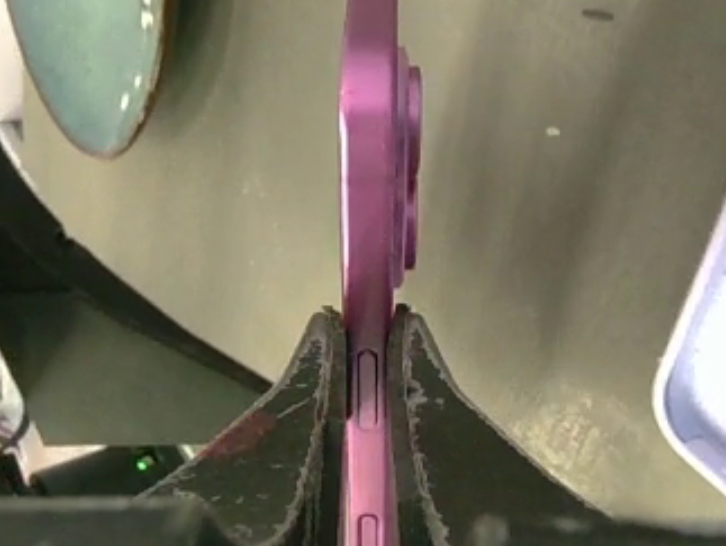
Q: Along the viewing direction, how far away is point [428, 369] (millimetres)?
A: 116 millimetres
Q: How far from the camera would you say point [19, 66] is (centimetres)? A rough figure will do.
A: 63 centimetres
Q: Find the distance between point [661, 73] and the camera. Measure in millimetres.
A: 185 millimetres
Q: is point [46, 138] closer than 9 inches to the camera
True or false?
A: false
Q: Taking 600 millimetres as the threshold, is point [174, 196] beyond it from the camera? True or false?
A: false
